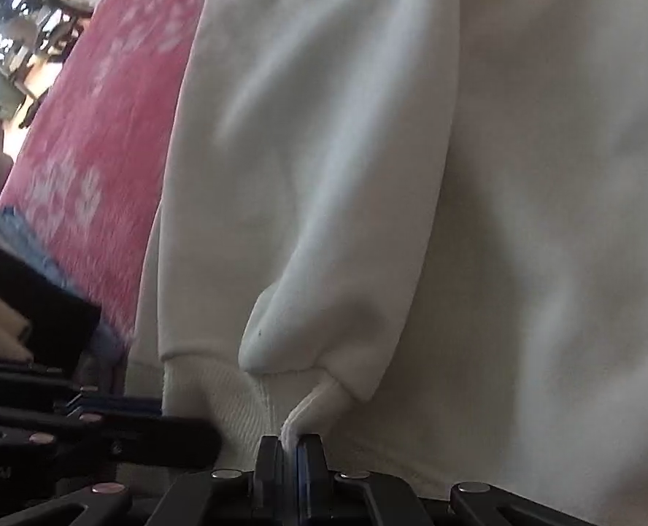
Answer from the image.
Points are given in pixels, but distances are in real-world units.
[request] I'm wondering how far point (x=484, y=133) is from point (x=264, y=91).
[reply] 4.0 inches
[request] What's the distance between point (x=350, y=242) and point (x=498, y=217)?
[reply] 2.0 inches
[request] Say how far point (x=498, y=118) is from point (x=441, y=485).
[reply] 4.9 inches
